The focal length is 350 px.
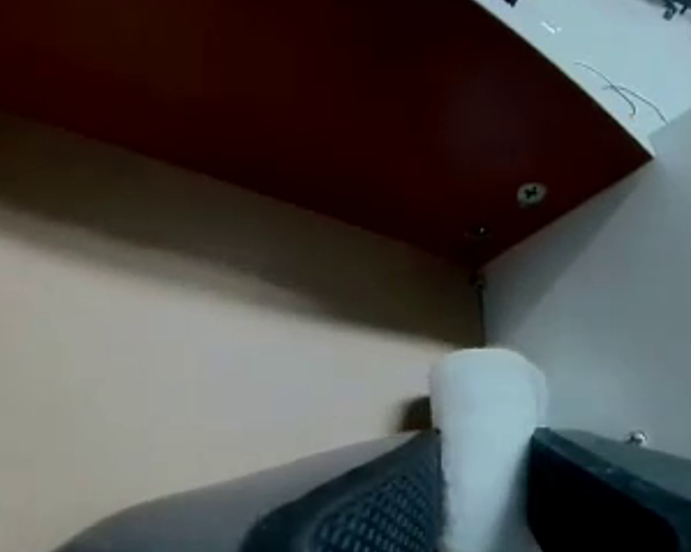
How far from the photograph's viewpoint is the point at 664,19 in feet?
4.146

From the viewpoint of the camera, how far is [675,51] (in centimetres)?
108.4

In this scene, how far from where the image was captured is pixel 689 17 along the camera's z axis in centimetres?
133.7

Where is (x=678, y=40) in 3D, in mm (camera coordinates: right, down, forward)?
(1781, -1434, 1149)

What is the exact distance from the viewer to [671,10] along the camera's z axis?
1287 millimetres

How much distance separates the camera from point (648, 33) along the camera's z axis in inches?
45.45

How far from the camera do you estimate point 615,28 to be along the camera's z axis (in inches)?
45.33

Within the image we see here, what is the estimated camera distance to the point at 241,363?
15.0cm

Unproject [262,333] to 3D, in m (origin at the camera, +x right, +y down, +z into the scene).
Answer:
(-0.036, 0.025, 0.159)

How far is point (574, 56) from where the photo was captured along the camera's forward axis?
3.309ft

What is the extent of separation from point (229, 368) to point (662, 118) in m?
1.484

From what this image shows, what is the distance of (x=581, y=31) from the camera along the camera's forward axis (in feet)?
3.652

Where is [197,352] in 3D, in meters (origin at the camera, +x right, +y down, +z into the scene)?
(-0.063, 0.031, 0.152)

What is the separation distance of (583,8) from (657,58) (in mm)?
490
